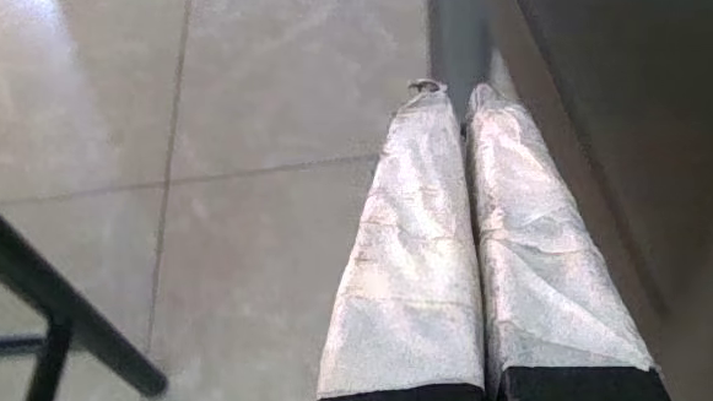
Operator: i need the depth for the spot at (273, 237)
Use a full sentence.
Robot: The camera sees the spot at (273, 237) at a depth of 0.97 meters.
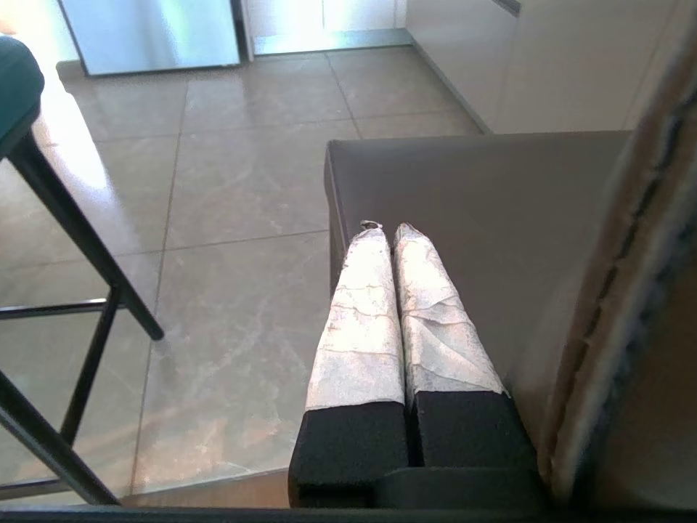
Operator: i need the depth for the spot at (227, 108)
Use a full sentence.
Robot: The camera sees the spot at (227, 108) at a depth of 1.78 meters.
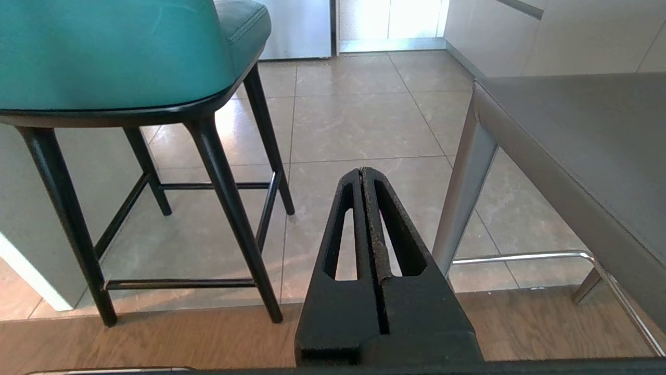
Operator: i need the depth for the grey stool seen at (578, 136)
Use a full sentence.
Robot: The camera sees the grey stool seen at (578, 136) at a depth of 0.34 meters.
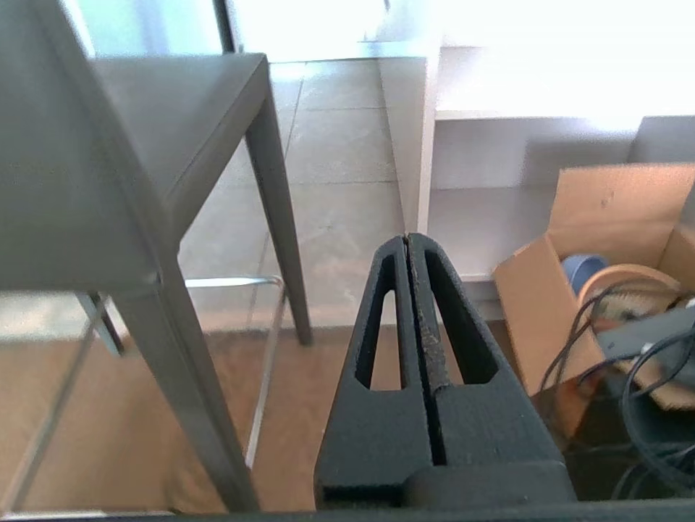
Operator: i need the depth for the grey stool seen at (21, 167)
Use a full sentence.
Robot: The camera sees the grey stool seen at (21, 167) at a depth of 0.27 meters.
